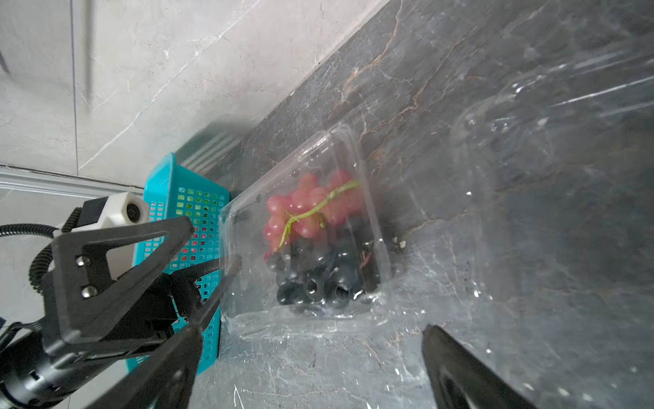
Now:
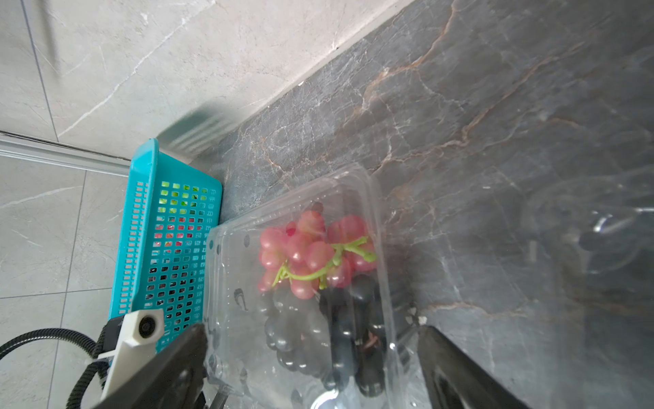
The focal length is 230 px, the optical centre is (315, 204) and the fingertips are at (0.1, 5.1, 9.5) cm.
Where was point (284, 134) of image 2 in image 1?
[282, 135]
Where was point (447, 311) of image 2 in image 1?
[418, 230]
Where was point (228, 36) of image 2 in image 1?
[231, 62]
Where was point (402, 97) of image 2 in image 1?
[370, 85]
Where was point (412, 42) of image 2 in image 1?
[372, 46]
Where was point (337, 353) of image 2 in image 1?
[339, 273]
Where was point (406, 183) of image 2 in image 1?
[379, 146]
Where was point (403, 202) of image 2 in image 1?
[378, 161]
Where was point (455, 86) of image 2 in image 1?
[404, 70]
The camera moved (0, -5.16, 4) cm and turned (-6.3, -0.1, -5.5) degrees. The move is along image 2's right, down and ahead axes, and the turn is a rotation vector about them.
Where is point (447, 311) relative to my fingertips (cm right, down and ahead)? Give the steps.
Match in image 1: (418, 230)
Lens distortion: small
With the camera's turn undone = (418, 230) rotated by (6.3, 0.1, 5.5) degrees = (416, 214)
Parallax in y = 214 - 311 = -97 px
Pixels from centre = 214 - 204 = 10 px
Depth = (focal length * move down - pixels from centre * move ahead) / parallax = (230 * (-5.16) - 10 * 4) / (-97) = (-1186.8 - 40) / (-97) = -1226.8 / (-97) = 12.6 cm
Right of the camera ≈ 7.2 cm
Down from the camera ≈ 5.5 cm
Offset = (right, down, depth) - fingertips = (7.2, 5.5, 12.6) - (0.1, 5.1, 9.5) = (7.1, 0.4, 3.1) cm
Between the fingers? no
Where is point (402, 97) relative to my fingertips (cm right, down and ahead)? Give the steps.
Match in image 1: (370, 85)
Lens distortion: small, but non-square pixels can throw off triangulation
Depth by eye ≈ 16.9 cm
Right of the camera ≈ 6.5 cm
Down from the camera ≈ -7.4 cm
Offset = (right, down, depth) - fingertips = (6.5, -7.4, 16.9) - (0.1, 5.1, 9.5) = (6.4, -12.5, 7.4) cm
Between the fingers? no
